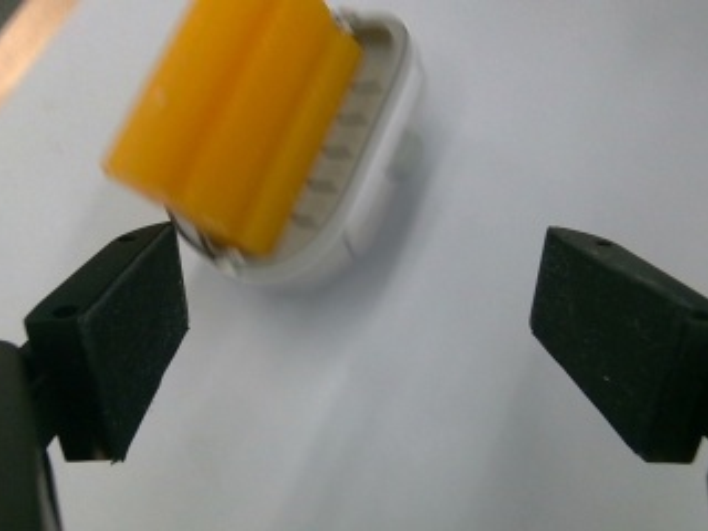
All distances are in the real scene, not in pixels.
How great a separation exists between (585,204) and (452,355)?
0.312ft

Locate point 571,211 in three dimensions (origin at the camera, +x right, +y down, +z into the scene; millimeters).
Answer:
(102, -25, 231)

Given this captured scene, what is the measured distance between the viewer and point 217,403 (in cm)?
22.2

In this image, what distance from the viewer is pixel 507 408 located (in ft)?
0.693

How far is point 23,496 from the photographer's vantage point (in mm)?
47

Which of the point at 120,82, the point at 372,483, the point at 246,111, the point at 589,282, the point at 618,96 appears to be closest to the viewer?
the point at 589,282

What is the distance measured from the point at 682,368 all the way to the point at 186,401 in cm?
20.2

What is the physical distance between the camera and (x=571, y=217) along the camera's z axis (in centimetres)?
23.0

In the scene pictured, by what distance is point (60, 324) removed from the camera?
0.068 metres

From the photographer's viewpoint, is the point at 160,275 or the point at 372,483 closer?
the point at 160,275

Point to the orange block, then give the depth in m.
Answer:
(235,118), 0.178 m

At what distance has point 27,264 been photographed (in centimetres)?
24.9

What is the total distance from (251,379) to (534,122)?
187 mm

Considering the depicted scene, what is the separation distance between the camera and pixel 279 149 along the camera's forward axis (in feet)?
0.627

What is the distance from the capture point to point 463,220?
0.234 m

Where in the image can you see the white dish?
(363, 209)

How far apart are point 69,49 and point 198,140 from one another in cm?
18.8

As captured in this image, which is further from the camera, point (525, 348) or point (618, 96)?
point (618, 96)

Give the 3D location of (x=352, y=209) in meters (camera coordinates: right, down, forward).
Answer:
(-0.001, -0.023, 0.192)
